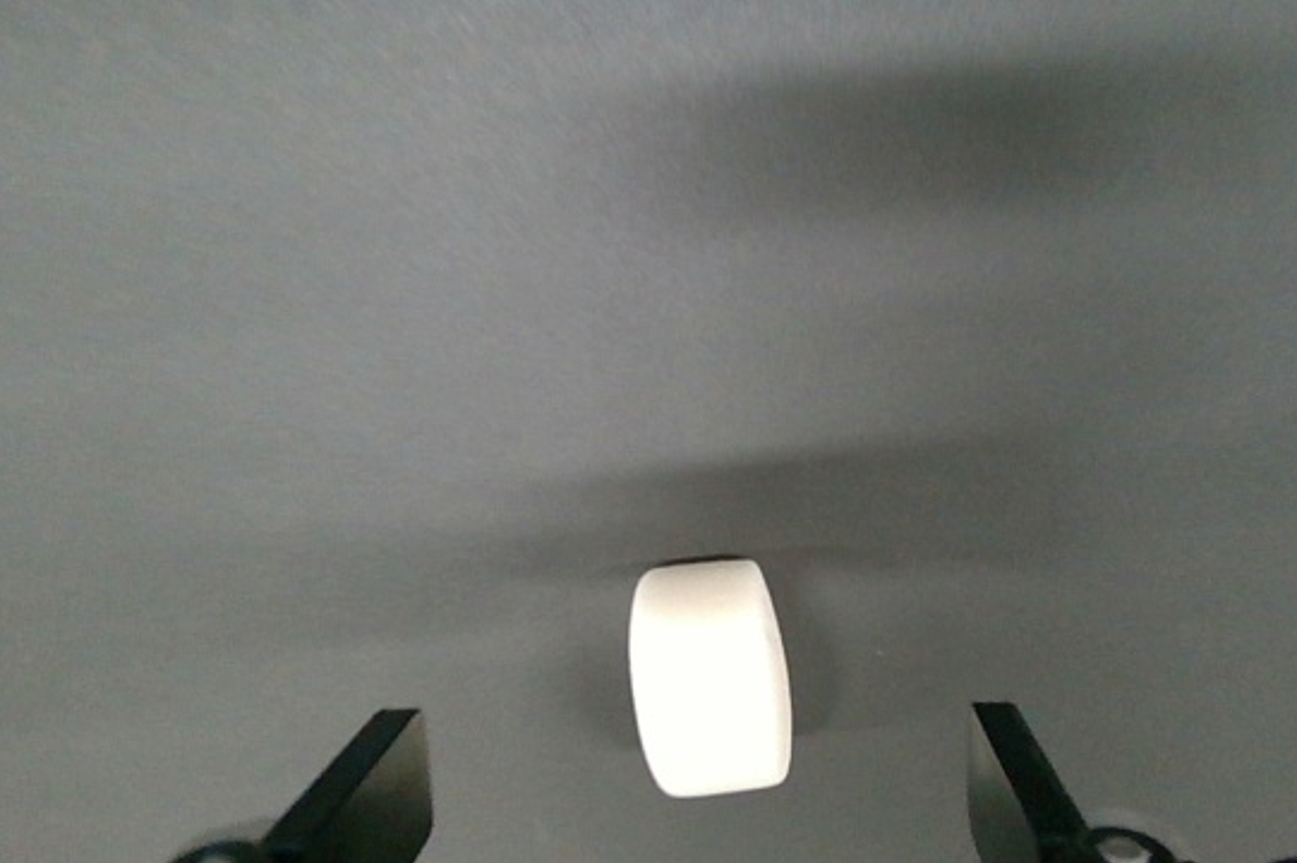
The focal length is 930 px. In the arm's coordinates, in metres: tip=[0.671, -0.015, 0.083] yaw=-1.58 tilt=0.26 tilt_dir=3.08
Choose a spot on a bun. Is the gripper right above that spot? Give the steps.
Bun: pixel (710, 677)
Where the gripper would land: (725, 532)
Gap right in the picture ≈ -0.002 m
Gap up in the picture ≈ -0.020 m
Picture right, in the arm's axes = (cos(yaw), sin(yaw)) = (cos(-1.58), sin(-1.58)) = (-0.009, -1.000)
Picture up, in the arm's axes = (-sin(yaw), cos(yaw)) = (1.000, -0.009)
Move = gap right × picture right + gap up × picture up = -0.002 × (-0.009, -1.000) + (-0.020) × (1.000, -0.009) = (-0.020, 0.002) m
Target = tip + move = (0.671, -0.015) + (-0.020, 0.002) = (0.651, -0.013) m
Length of the move = √((-0.020)² + 0.002²) = 0.02010 m
Lined up (within 0.02 m)? 0.02010 ≥ 0.02, so no
